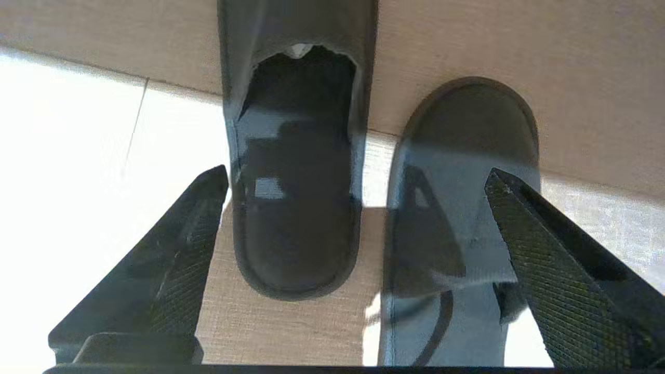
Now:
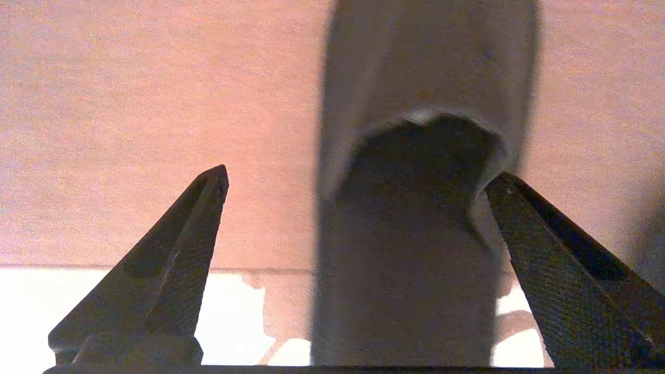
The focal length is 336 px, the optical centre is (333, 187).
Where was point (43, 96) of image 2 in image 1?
out of view
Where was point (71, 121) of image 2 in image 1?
out of view
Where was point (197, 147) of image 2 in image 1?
out of view
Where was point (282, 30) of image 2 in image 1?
out of view
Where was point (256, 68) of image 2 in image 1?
out of view
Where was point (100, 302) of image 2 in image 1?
on the gripper
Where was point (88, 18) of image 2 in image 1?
out of view
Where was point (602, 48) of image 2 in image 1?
out of view
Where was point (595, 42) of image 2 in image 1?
out of view
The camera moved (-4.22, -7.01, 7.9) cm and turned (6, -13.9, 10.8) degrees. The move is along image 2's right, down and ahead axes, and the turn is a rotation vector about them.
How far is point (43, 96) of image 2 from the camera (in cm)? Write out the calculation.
Match in image 1: out of view, so can't triangulate
Estimated depth ≈ 21.0 cm
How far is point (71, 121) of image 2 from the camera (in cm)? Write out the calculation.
Match in image 1: out of view, so can't triangulate
Estimated depth ≈ 20.8 cm
